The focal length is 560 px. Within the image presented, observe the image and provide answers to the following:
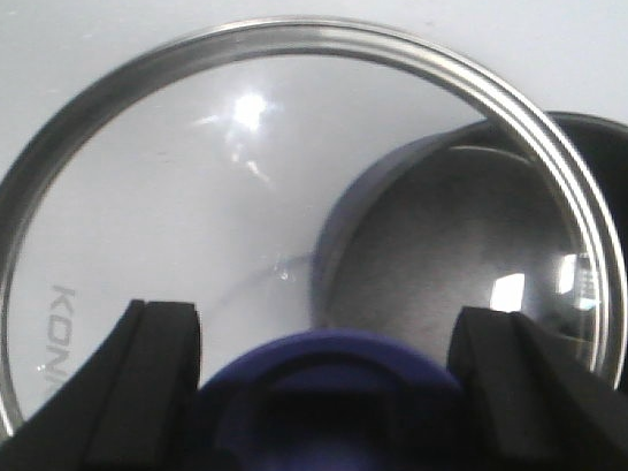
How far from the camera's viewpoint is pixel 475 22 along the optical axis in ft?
0.897

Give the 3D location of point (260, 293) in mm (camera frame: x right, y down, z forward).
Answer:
(-27, 29, 285)

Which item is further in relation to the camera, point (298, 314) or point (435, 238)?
point (298, 314)

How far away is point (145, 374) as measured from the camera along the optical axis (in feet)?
0.294

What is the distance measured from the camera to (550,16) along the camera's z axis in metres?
0.276

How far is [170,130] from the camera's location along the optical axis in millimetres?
269

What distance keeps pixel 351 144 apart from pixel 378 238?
5.3 cm

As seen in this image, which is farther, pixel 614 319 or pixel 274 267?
pixel 274 267

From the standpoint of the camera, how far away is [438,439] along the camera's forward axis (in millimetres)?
97

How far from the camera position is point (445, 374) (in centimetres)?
9.7

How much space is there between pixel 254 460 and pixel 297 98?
0.665 ft

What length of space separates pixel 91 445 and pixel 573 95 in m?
0.280

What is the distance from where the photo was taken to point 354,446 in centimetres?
9.8

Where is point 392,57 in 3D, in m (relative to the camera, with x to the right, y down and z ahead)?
(0.023, -0.052, 0.162)

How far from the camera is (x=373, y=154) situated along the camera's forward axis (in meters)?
0.281

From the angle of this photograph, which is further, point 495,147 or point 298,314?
point 298,314

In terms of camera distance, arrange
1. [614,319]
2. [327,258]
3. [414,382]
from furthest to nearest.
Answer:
[327,258] > [614,319] > [414,382]

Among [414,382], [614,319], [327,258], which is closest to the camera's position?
[414,382]

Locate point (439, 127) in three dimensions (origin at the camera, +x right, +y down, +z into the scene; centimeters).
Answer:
(6.3, -5.4, 28.1)

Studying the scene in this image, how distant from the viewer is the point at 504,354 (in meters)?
0.099

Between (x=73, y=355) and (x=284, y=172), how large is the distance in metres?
0.137

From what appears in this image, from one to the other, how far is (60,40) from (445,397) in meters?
0.242

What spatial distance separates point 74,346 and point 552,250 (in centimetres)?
23.8
